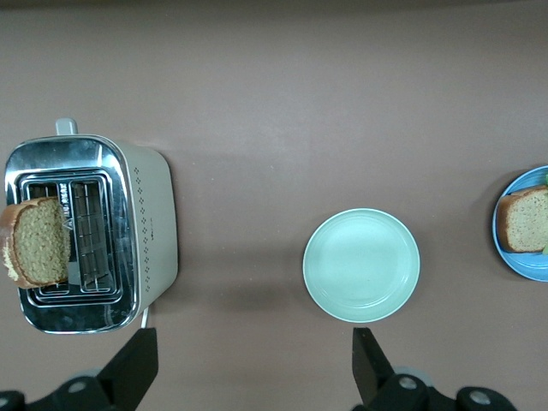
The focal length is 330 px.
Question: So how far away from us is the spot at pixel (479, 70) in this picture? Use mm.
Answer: About 559 millimeters.

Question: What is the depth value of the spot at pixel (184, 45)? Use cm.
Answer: About 56.3 centimeters.

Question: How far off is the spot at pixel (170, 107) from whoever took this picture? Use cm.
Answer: About 57.1 centimeters.

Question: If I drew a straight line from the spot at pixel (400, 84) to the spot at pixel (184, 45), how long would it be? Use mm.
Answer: About 374 millimeters.

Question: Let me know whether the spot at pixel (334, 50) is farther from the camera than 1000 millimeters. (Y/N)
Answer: N.

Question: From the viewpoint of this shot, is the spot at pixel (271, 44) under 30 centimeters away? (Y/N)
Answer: N.

